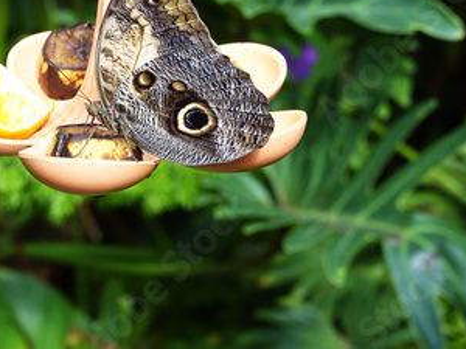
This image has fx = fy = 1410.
direct distance the hanging feeder at (87, 92)–the owl butterfly at (173, 78)	88 mm
